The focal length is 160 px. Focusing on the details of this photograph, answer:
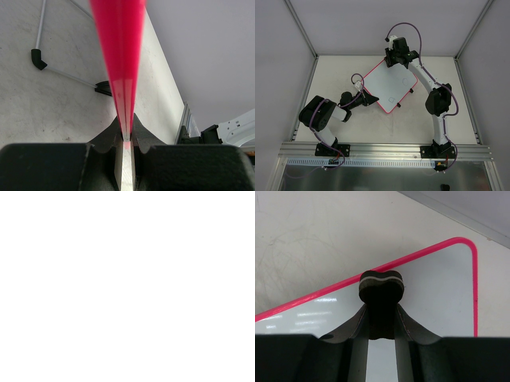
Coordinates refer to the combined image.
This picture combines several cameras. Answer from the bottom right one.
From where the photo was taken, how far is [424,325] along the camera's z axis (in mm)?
226

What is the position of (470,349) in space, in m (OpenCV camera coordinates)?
(0.019, 0.013, 0.033)

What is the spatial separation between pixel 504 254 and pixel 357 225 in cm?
33.8

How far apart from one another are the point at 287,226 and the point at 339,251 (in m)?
0.144

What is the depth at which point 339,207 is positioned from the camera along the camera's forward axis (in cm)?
36.5

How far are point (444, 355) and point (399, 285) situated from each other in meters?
0.103

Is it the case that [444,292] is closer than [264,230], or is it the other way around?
[444,292]

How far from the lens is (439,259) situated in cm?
18.5

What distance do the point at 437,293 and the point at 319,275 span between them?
268 mm

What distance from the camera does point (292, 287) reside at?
1.175 ft

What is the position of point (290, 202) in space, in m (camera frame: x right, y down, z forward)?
(-0.224, -0.209, 0.372)

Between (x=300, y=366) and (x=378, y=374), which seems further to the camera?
(x=378, y=374)

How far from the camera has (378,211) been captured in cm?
36.0

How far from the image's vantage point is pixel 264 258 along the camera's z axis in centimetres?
36.4

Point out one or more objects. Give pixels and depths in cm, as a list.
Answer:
- eraser (381, 286): 13.4 cm

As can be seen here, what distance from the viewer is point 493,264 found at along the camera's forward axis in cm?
34.4

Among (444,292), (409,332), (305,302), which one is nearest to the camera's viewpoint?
(409,332)

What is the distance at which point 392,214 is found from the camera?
0.357m
